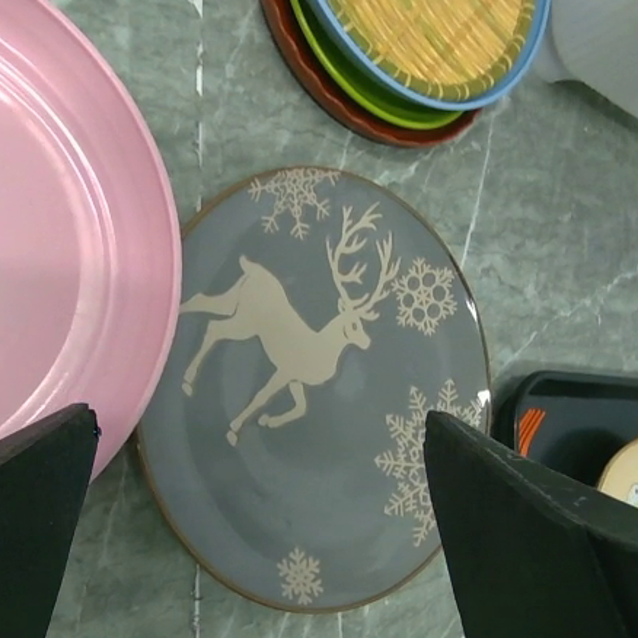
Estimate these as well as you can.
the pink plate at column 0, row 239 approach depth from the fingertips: 7.1cm
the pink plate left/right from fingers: left by 9.1cm
